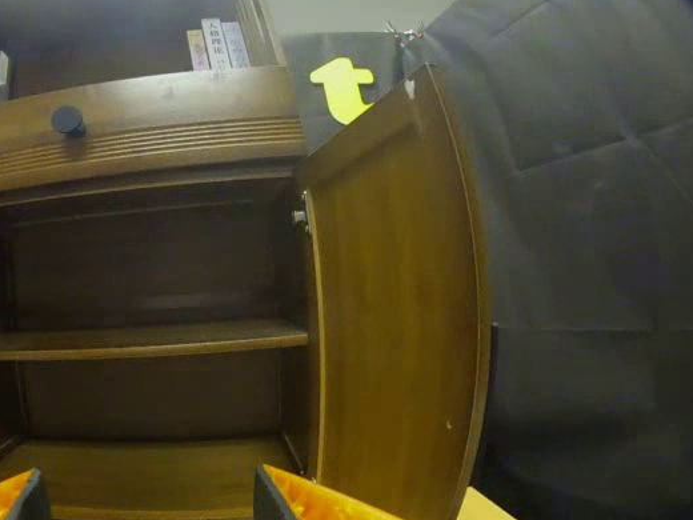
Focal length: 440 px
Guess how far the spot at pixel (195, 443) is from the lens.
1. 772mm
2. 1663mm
1
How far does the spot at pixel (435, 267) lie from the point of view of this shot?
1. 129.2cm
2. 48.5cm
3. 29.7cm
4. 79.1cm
3
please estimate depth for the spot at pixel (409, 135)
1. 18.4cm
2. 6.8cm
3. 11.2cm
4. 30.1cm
4
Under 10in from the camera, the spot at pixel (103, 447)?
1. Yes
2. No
2
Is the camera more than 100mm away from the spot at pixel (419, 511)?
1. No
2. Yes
2
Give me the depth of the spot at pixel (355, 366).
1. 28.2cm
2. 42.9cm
2
